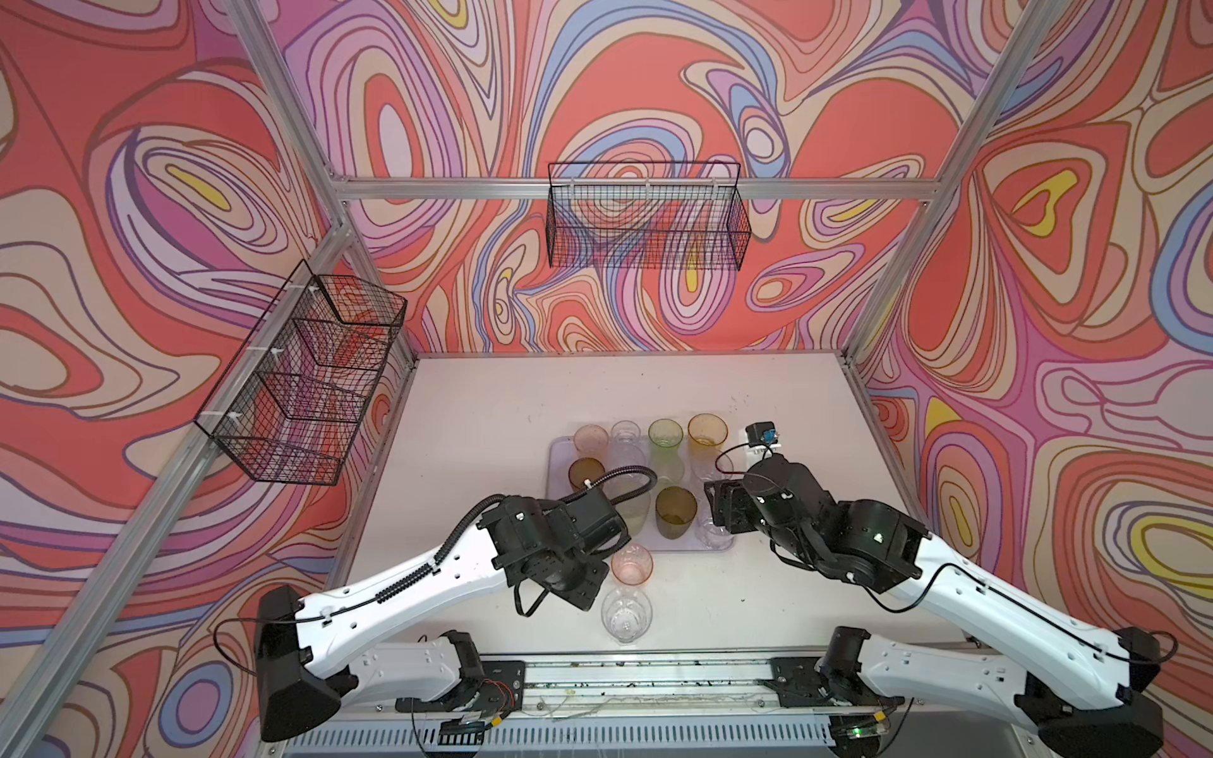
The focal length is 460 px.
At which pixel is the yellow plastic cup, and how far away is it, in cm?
(705, 429), 102.5 cm
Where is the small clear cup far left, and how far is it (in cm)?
(625, 434), 103.0 cm
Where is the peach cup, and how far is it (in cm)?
(591, 440), 101.3 cm
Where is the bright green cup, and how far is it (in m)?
(665, 434), 1.036 m
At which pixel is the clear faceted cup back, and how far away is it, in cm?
(721, 539), 85.4 cm
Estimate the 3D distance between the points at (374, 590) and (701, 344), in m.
1.00
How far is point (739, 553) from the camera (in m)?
0.90
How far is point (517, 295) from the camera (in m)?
1.14
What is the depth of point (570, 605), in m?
0.63
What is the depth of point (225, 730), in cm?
66.6
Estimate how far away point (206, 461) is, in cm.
61.0
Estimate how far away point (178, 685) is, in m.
0.59
